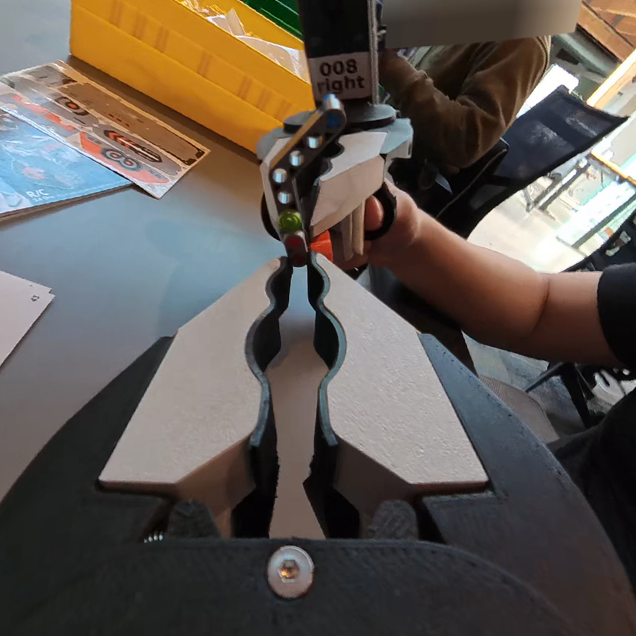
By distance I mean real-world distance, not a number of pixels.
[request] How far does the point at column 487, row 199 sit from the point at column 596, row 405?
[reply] 143.6 cm.
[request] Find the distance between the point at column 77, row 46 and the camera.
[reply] 38.9 cm.
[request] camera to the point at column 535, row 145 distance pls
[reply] 118.2 cm.
